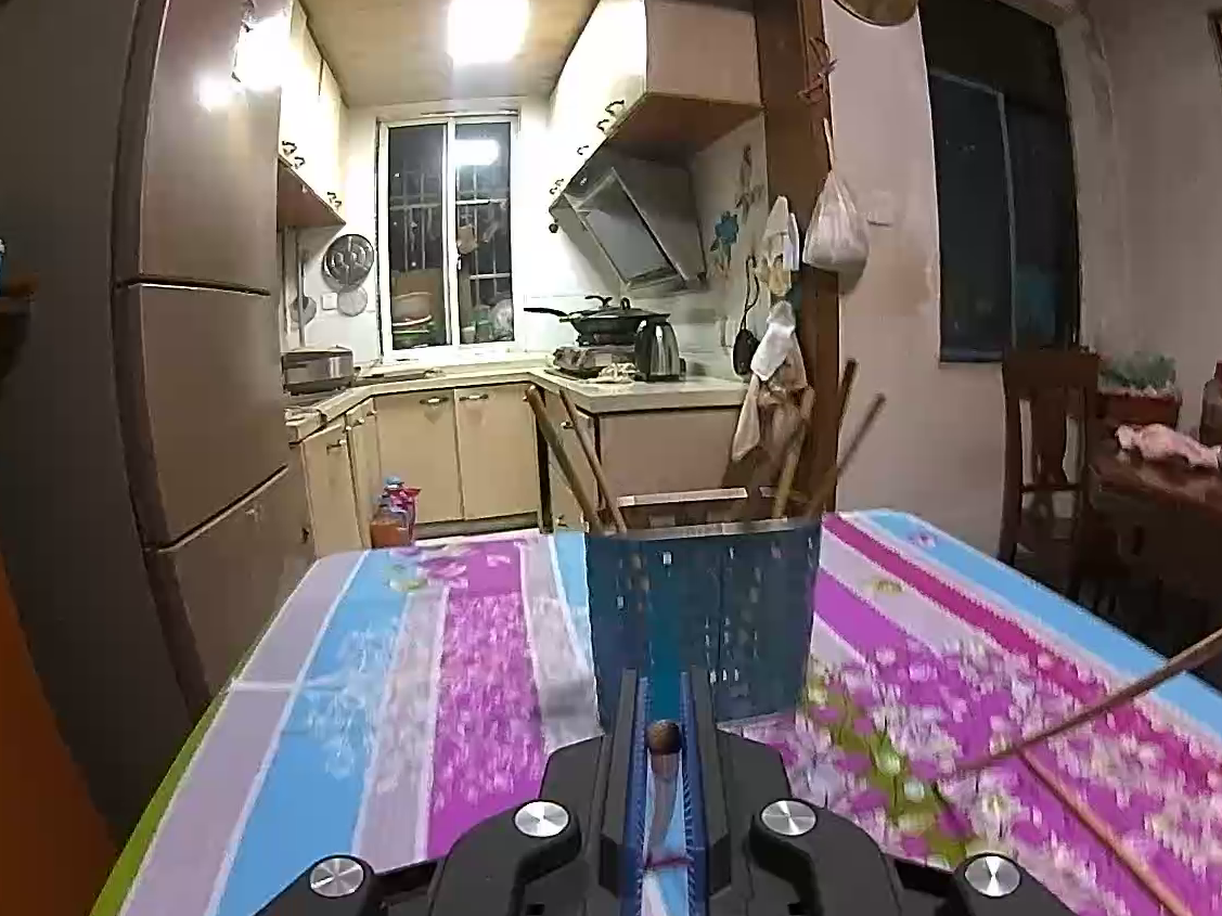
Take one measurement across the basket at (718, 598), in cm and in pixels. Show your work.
Real span ≈ 14.2 cm
Edges: (591, 630), (812, 617)
Apparent span = √((812 - 591)² + (630 - 617)²) = 221 px
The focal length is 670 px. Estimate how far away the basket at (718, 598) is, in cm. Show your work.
Distance from the camera = focal length × real span / apparent span = 670 × 14.2 / 221 = 43.0 cm
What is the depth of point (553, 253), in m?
3.444
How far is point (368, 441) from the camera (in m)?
2.630
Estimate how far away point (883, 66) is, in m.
1.483
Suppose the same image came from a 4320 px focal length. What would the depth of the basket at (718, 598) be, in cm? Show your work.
Distance from the camera = focal length × real span / apparent span = 4320 × 14.2 / 221 = 277.6 cm
